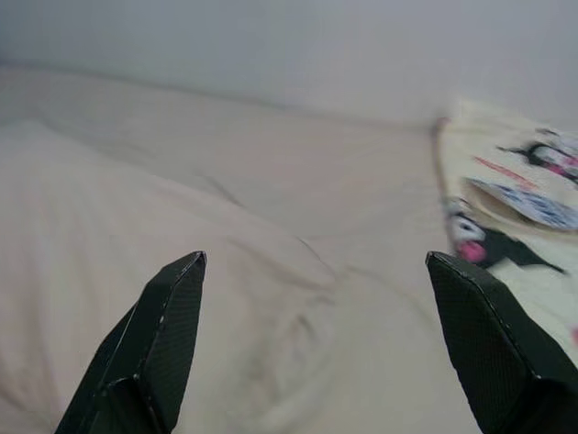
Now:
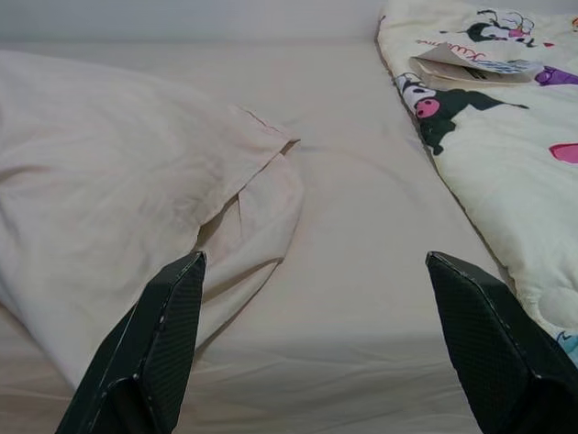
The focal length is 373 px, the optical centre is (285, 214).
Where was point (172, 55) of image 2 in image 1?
[235, 123]
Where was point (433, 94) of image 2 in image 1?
[480, 236]
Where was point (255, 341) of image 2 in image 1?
out of view
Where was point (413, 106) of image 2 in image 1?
[457, 243]
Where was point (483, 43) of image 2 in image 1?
[537, 170]
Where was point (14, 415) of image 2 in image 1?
out of view
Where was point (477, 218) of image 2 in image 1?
hidden
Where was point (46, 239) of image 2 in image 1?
hidden
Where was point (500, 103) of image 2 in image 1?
[541, 262]
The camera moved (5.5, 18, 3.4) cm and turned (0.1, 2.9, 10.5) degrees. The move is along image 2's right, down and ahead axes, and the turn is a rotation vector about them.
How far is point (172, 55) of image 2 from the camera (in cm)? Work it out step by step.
In image 1: (235, 123)
Lens distortion: small
Corrected for the turn = (235, 123) rotated by (-0.1, -2.9, -10.5) degrees = (200, 135)
Disparity in y = 135 − 55 = 80 px
Pixels from centre = 135 − 214 = -79 px
Depth = (focal length × move down − pixels from centre × move ahead) / disparity = (373 × 18 − (-79) × 3.4) / 80 = (6714 − (-268.6)) / 80 = 6982.6 / 80 = 87.3 cm
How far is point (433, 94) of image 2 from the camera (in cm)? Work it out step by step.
In image 1: (480, 236)
Lens distortion: small
Corrected for the turn = (480, 236) rotated by (-0.1, -2.9, -10.5) degrees = (457, 203)
Disparity in y = 203 − 94 = 109 px
Pixels from centre = 203 − 214 = -11 px
Depth = (focal length × move down − pixels from centre × move ahead) / disparity = (373 × 18 − (-11) × 3.4) / 109 = (6714 − (-37.4)) / 109 = 6751.4 / 109 = 61.9 cm
